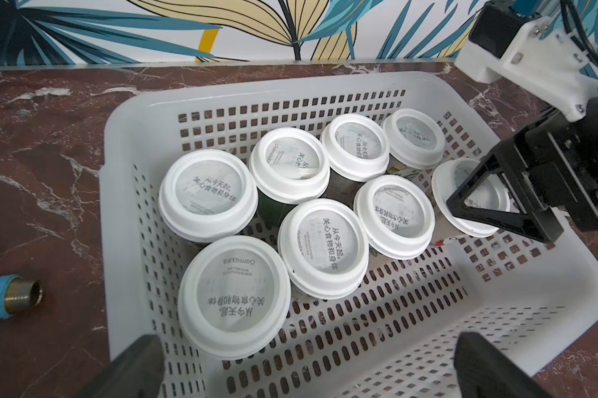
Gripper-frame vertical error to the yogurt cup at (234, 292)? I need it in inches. Down: 2.7 inches.
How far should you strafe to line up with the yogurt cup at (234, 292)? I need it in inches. Left: 1.9 inches.
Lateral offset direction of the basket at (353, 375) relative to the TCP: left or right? Right.
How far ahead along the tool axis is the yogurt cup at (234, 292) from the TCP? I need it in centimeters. 8.5 centimeters.
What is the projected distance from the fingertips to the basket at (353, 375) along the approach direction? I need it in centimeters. 9.3 centimeters.
